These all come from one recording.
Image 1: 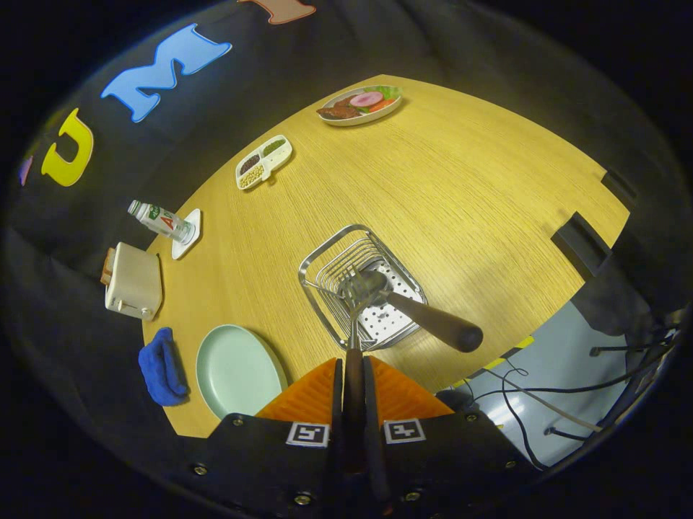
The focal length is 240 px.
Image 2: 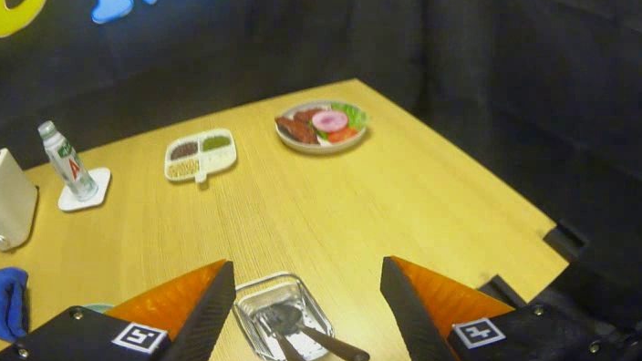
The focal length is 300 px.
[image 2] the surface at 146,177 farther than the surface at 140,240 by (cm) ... 14.4
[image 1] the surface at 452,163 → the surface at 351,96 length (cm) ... 39.6
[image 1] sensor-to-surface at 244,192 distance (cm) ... 50.0
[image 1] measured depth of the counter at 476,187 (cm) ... 26.0
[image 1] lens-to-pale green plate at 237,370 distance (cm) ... 28.9
